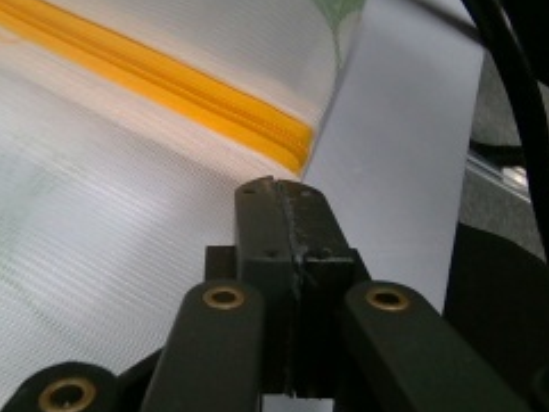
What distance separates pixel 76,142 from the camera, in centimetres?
Somewhere near 10.6 cm.
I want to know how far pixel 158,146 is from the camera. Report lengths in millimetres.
Its depth is about 114 mm.
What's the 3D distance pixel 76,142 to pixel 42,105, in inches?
Just about 0.5 in.
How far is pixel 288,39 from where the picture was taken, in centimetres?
Around 14.7 cm.
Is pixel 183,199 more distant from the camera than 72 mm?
Yes
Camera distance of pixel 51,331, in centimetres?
Roughly 8.6 cm.
